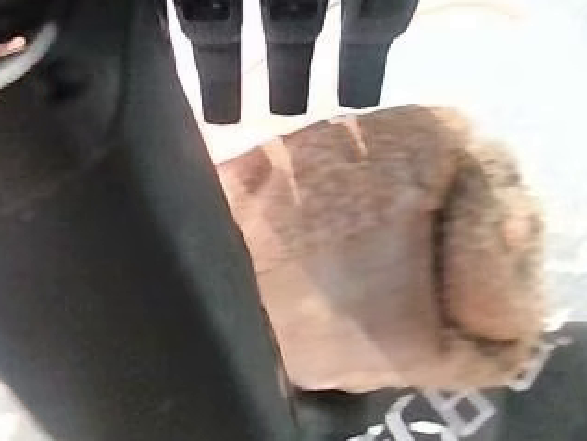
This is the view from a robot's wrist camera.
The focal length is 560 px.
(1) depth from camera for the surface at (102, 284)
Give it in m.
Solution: 0.065
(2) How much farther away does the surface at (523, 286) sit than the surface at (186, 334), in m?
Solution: 0.067
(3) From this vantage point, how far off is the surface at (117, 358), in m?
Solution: 0.072
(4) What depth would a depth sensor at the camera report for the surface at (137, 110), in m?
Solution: 0.060
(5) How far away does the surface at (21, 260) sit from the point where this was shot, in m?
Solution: 0.060
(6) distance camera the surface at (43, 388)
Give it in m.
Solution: 0.073
